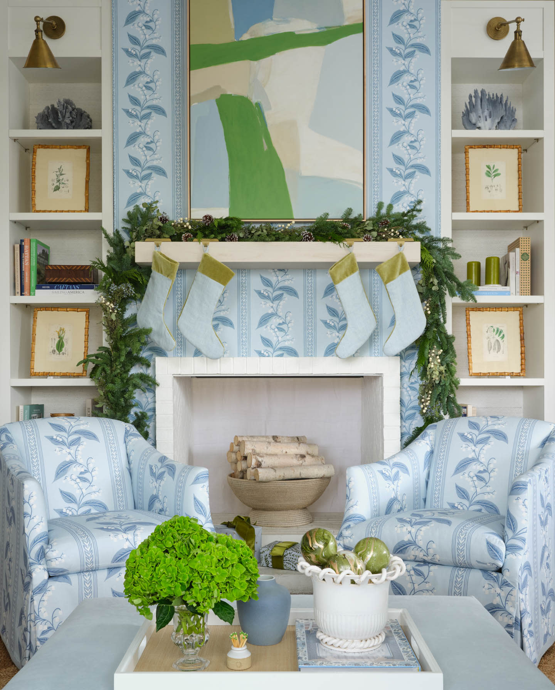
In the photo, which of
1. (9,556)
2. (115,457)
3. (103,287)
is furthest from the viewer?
(103,287)

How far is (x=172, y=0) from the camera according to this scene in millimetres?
3125

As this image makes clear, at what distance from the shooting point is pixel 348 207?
304 centimetres

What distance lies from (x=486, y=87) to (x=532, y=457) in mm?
2166

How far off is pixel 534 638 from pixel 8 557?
5.35 ft

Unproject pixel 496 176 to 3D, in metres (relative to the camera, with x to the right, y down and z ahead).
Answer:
(1.10, -0.85, 3.21)

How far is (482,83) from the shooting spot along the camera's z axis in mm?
3441

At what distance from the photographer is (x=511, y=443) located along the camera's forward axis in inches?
92.3

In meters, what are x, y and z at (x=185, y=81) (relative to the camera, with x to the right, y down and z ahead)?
(-0.45, -1.28, 3.09)

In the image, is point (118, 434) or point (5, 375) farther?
point (5, 375)

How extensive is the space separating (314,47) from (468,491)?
2163 mm

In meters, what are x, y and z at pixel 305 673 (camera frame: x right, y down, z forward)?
(0.05, 0.53, 1.03)

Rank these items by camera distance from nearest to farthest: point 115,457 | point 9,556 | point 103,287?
1. point 9,556
2. point 115,457
3. point 103,287

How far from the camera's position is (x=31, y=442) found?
93.4 inches

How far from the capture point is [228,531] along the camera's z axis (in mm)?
2629

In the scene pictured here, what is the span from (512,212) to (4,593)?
2.74 m

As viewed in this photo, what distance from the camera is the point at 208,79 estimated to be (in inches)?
120

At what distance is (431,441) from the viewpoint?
2547 mm

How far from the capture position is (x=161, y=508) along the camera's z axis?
2.27 meters

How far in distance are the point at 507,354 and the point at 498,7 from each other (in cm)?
171

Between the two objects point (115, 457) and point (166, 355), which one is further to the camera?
point (166, 355)

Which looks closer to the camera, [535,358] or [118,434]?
[118,434]

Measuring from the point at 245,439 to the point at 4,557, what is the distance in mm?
1447
